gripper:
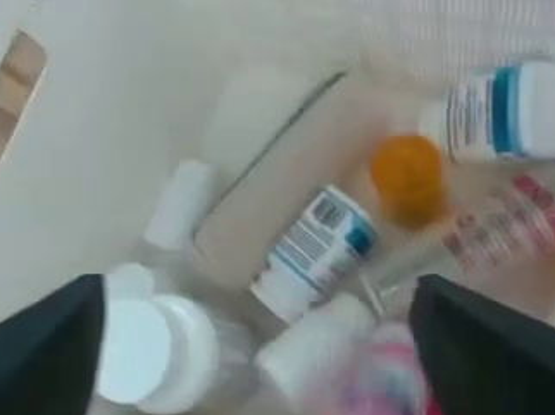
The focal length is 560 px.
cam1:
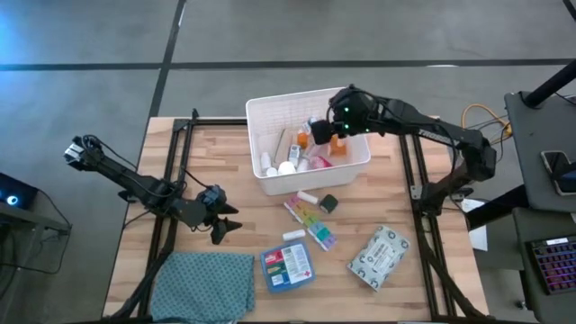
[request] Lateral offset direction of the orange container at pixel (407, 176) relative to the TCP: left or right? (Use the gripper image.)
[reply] right
